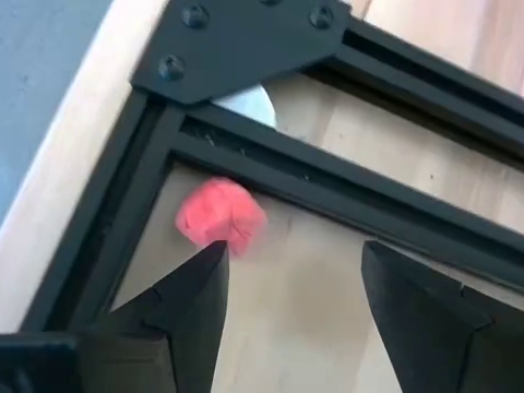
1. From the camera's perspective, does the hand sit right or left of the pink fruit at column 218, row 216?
Right
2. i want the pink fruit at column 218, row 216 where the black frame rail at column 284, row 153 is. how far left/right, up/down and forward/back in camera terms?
2.2 centimetres to the right / 2.2 centimetres up / 0.9 centimetres forward
